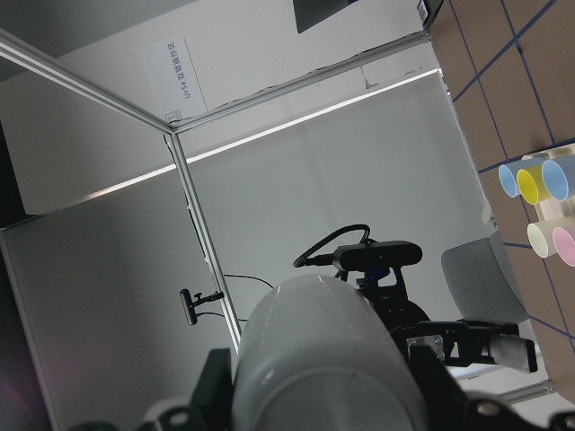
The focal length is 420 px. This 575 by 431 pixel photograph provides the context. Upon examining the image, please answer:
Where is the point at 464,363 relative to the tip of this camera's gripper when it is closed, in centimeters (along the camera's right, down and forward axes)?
(11.4, 4.9, 14.0)

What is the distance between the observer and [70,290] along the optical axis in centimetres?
277.4

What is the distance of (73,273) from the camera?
109.15 inches

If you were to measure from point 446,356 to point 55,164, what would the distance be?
304.7cm

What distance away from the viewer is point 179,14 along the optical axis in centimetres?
269.8

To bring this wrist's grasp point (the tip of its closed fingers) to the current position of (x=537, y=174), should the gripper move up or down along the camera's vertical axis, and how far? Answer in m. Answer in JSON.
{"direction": "up", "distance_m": 0.138}

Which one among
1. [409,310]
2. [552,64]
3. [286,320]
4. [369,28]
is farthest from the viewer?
[369,28]

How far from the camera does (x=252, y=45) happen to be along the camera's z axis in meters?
2.624

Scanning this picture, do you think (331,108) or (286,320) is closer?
(286,320)

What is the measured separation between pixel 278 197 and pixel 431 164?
943 millimetres

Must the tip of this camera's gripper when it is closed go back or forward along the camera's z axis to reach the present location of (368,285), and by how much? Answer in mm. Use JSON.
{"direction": "forward", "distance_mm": 221}

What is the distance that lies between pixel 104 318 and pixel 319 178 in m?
1.669

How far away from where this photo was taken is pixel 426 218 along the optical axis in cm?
248.0

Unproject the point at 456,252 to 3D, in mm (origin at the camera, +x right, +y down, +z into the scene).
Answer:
(822, 183, 2053)

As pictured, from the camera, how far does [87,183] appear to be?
108.87 inches

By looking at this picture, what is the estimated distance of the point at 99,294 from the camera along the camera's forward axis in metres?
2.742

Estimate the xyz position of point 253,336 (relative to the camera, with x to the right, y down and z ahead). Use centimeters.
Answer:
(-1.4, 4.8, 16.5)

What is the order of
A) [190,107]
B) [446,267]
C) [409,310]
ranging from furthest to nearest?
[190,107] → [446,267] → [409,310]

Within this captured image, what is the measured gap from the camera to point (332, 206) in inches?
100.72

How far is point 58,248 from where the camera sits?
9.156 feet

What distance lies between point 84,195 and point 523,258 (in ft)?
8.432

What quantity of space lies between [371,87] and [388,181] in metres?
0.579

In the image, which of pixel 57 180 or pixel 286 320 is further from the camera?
pixel 57 180

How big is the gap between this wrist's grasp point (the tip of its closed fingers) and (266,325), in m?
0.026

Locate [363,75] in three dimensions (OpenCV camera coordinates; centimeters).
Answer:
(44.8, -84.8, 253.3)

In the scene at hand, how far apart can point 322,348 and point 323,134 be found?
98.42 inches
